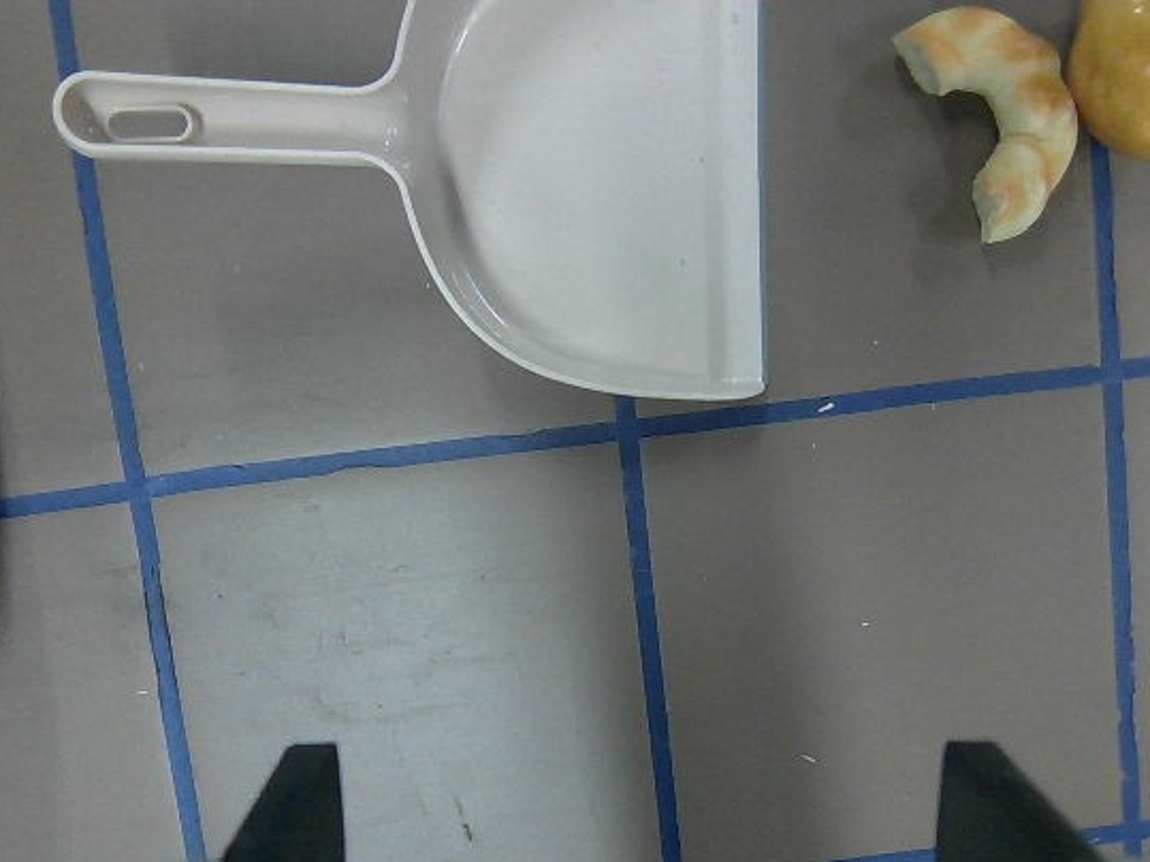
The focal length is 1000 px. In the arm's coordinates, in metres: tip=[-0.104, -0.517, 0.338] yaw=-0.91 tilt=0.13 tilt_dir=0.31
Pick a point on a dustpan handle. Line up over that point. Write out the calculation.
Dustpan handle: at (114, 116)
Where the gripper would land: (580, 529)
Gap right in the image ≈ -0.179 m
Gap up in the image ≈ 0.171 m
Image right, in the arm's axes = (cos(yaw), sin(yaw)) = (cos(-0.91), sin(-0.91)) = (0.614, -0.790)
Image up, in the arm's axes = (-sin(yaw), cos(yaw)) = (0.790, 0.614)
Move = gap right × image right + gap up × image up = -0.179 × (0.614, -0.790) + 0.171 × (0.790, 0.614) = (0.025, 0.246) m
New position = tip + move = (-0.104, -0.517) + (0.025, 0.246) = (-0.079, -0.271) m
Length of the move = √(0.025² + 0.246²) = 0.247 m
Already lined up (within 0.02 m)? 0.247 ≥ 0.02, so no
